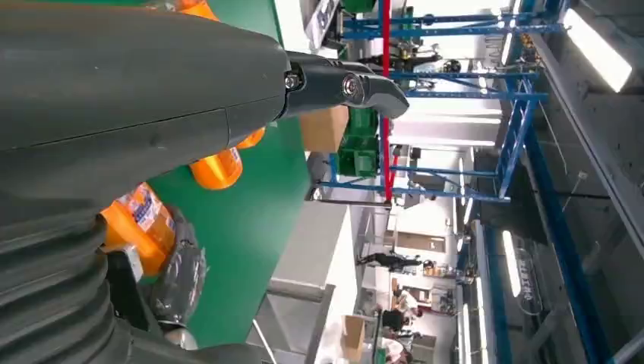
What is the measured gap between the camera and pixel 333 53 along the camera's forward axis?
1.277 m
